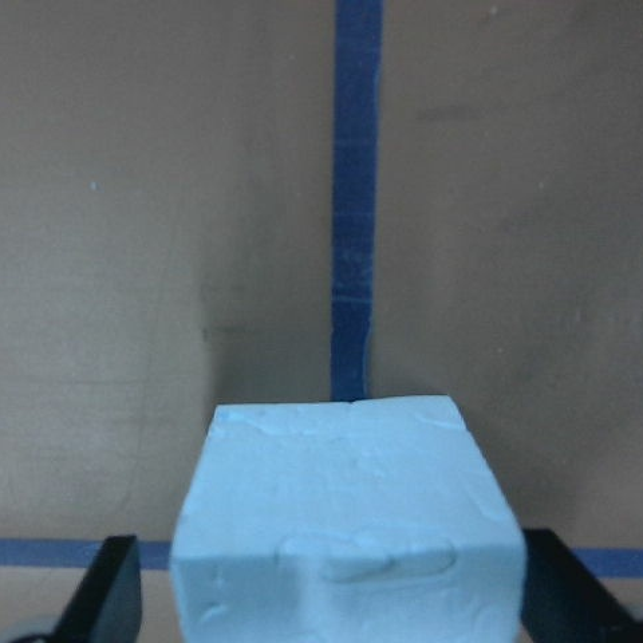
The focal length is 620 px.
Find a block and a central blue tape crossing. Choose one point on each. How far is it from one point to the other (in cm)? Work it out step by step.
Block: at (339, 523), depth: about 10.8 cm
Central blue tape crossing: at (358, 302), depth: about 14.9 cm
Gap in the image plane: about 4.1 cm
Depth gap = 14.9 - 10.8 = 4.1 cm
Distance = sqrt(gap in the image plane^2 + depth gap^2) = sqrt(4.1^2 + 4.1^2) = 5.8 cm
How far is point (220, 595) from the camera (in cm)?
10.5
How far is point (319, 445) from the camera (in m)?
0.13
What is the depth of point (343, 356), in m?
0.15
